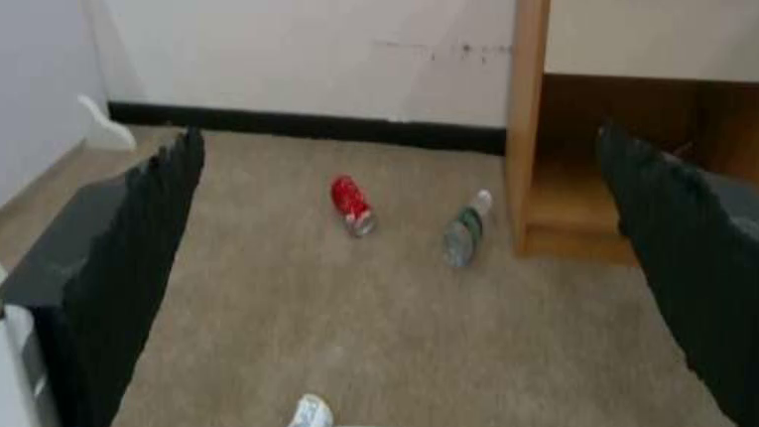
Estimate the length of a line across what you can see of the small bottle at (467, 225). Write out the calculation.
Physical size: about 16.9 cm
Edges: (451, 264), (484, 188)
Apparent size = sqrt((484 - 451)^2 + (264 - 188)^2) = 83 px
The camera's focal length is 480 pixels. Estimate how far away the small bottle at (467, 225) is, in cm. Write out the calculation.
Depth = focal length * physical size / apparent size = 480 * 16.9 / 83 = 97.7 cm
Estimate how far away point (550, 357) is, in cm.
75.6
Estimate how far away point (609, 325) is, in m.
0.801
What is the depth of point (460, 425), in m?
0.679
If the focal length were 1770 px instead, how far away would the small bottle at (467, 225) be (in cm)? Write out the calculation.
Depth = focal length * physical size / apparent size = 1770 * 16.9 / 83 = 360.4 cm
